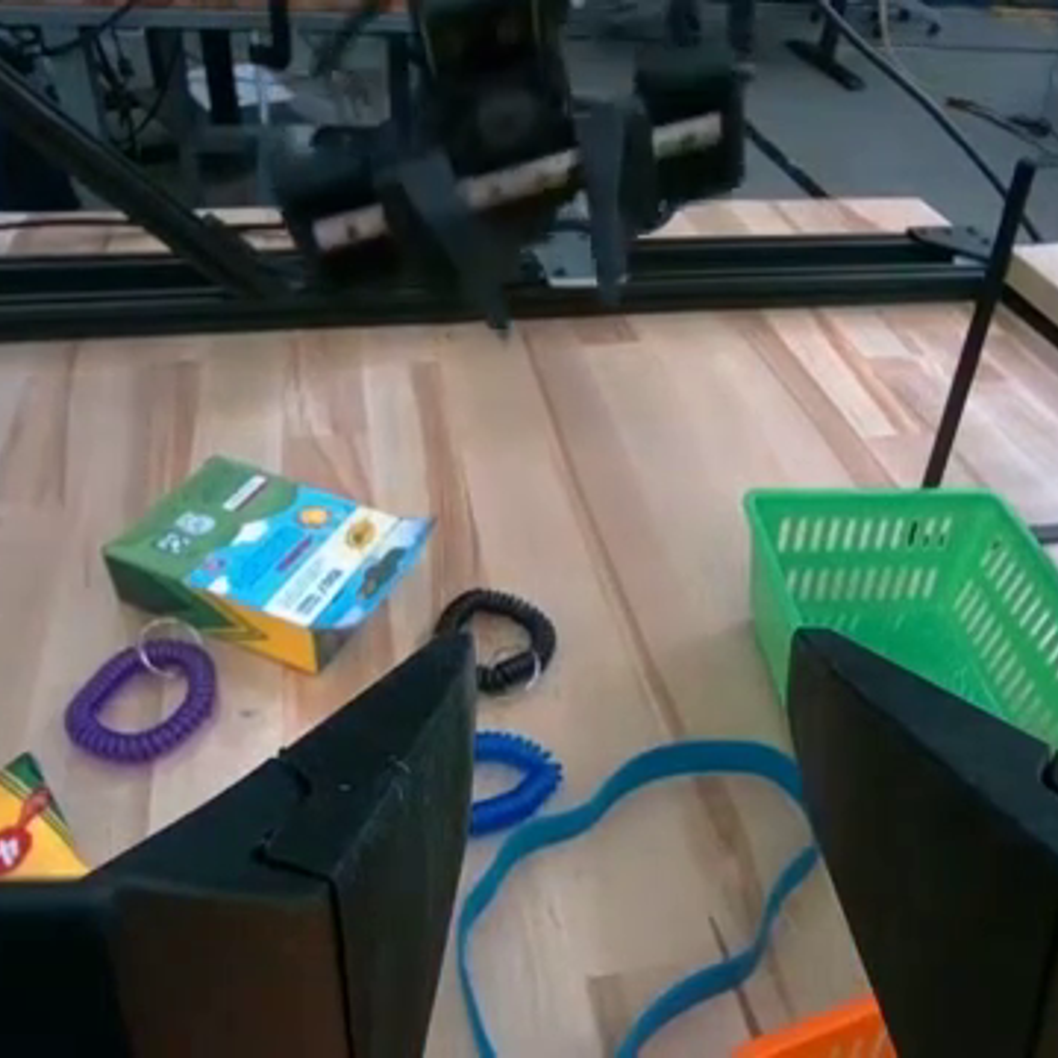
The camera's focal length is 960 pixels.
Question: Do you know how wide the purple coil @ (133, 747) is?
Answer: I'd estimate 5.2 cm.

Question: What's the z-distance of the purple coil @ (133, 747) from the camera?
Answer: 33.1 cm from the camera.

